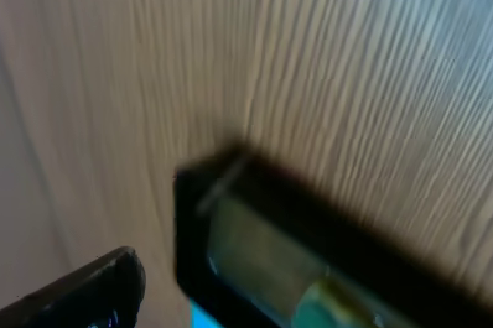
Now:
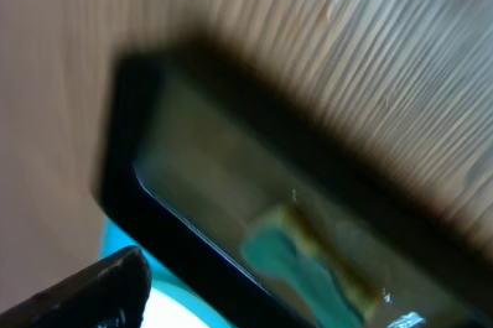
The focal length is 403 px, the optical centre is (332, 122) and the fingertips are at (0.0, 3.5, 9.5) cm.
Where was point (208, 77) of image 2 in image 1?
[242, 182]
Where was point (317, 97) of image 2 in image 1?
[329, 187]
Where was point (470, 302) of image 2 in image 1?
out of view
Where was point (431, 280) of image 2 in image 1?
out of view
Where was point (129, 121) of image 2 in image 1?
[195, 221]
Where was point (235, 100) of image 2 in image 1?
[264, 199]
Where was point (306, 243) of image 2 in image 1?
[342, 310]
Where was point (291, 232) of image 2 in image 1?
[326, 303]
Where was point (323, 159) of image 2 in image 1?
[340, 239]
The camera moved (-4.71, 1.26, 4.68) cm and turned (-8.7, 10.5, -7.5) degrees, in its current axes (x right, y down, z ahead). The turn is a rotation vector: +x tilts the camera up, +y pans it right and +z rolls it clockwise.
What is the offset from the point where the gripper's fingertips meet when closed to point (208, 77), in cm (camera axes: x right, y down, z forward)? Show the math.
In image 1: (242, 182)
Lens distortion: small
Without the rotation = (242, 182) rotated by (8.7, -10.5, 7.5) degrees = (158, 104)
Parallax in x = 158 − 208 = -50 px
Pixels from centre = 158 − 332 = -174 px
Depth = (focal length × move right − pixels from centre × move ahead) ÷ parallax = (403 × (-4.71) − (-174) × 4.68) ÷ (-50) = (-1898.13 − (-814.32)) ÷ (-50) = -1083.81 ÷ (-50) = 21.7 cm
Right of the camera = (x − centre x) × depth ÷ focal length = (208 − 332) × 21.7 ÷ 403 = -6.7 cm
Down from the camera = (y − centre y) × depth ÷ focal length = (77 − 122) × 21.7 ÷ 403 = -2.4 cm
Offset = (right, down, depth) − fingertips = (-6.7, -2.4, 21.7) − (0.0, 3.5, 9.5) = (-6.7, -5.9, 12.2) cm
Between the fingers? no
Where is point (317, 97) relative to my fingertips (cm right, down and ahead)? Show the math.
In image 1: (329, 187)
Lens distortion: small
Without the rotation = (329, 187) rotated by (8.7, -10.5, 7.5) degrees = (250, 120)
Parallax in x = 250 − 317 = -67 px
Pixels from centre = 250 − 332 = -82 px
Depth = (focal length × move right − pixels from centre × move ahead) ÷ parallax = (403 × (-4.71) − (-82) × 4.68) ÷ (-67) = (-1898.13 − (-383.76)) ÷ (-67) = -1514.37 ÷ (-67) = 22.6 cm
Right of the camera = (x − centre x) × depth ÷ focal length = (317 − 332) × 22.6 ÷ 403 = -0.8 cm
Down from the camera = (y − centre y) × depth ÷ focal length = (97 − 122) × 22.6 ÷ 403 = -1.4 cm
Offset = (right, down, depth) − fingertips = (-0.8, -1.4, 22.6) − (0.0, 3.5, 9.5) = (-0.8, -4.9, 13.1) cm
Between the fingers? no
